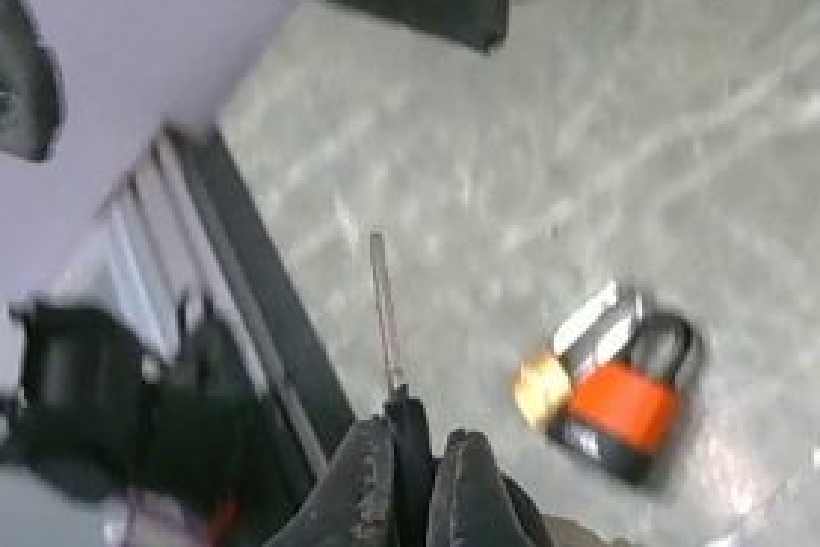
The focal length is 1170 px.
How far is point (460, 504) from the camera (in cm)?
11.2
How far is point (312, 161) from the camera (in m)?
0.713
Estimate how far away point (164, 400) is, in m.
0.614
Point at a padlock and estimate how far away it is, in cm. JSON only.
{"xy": [617, 415], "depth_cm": 46.1}
